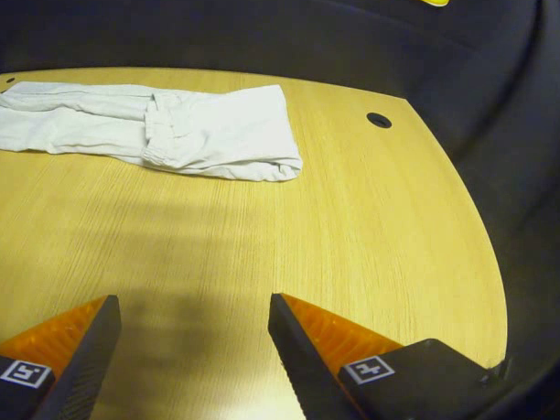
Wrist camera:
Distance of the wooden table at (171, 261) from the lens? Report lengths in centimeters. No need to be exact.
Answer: 30 cm
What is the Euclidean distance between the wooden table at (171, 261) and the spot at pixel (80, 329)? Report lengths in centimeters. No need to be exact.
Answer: 20 cm
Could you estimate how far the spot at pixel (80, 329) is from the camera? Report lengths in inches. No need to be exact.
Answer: 4 in
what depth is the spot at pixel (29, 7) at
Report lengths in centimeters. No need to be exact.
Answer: 28 cm
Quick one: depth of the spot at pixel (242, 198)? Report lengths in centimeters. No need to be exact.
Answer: 38 cm
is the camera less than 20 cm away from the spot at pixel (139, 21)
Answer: no
